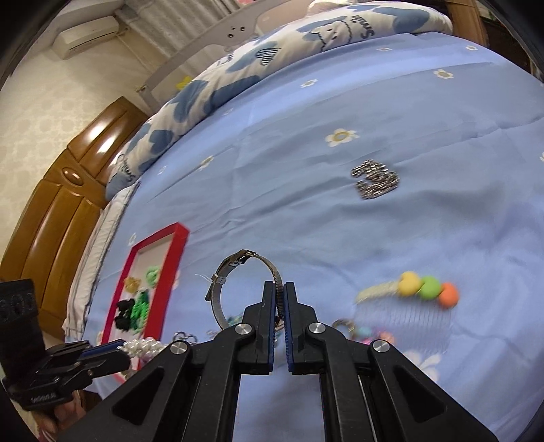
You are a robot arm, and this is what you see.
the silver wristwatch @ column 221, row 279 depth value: 146 mm
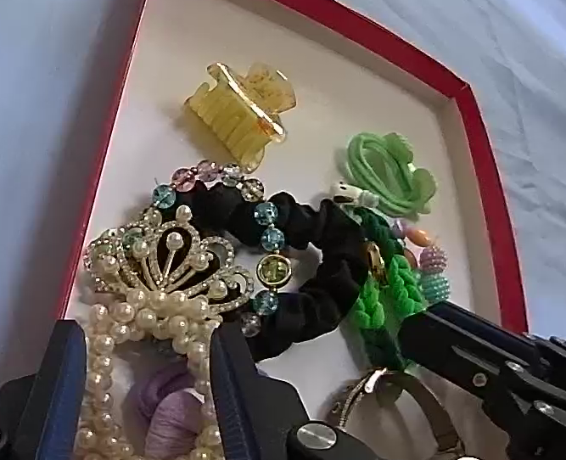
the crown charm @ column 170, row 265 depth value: 158 mm
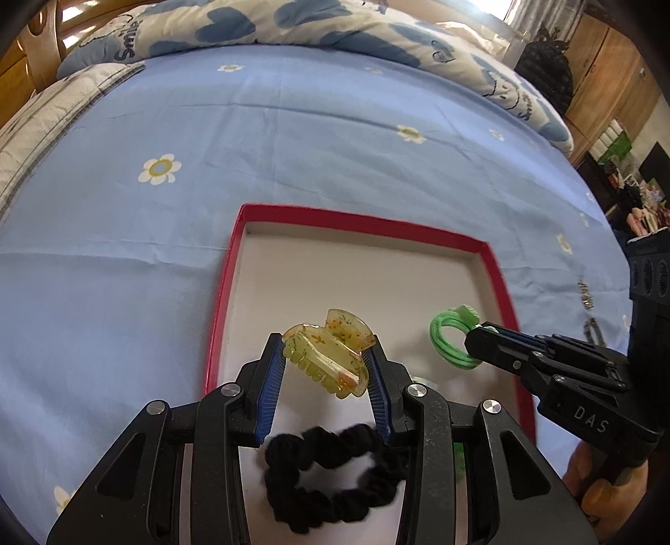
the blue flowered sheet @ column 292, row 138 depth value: 252 mm
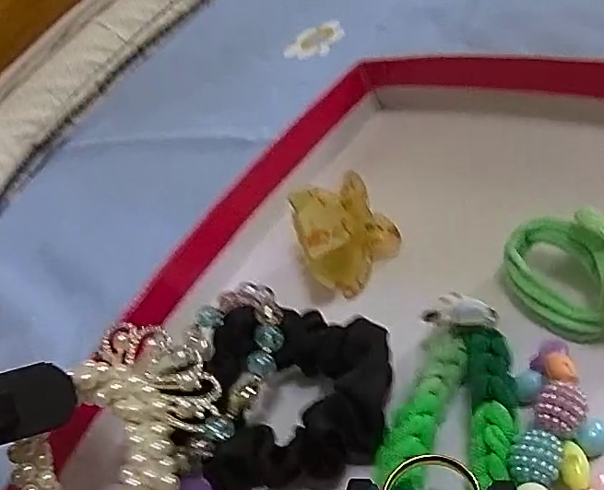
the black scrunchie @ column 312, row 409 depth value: 151 mm
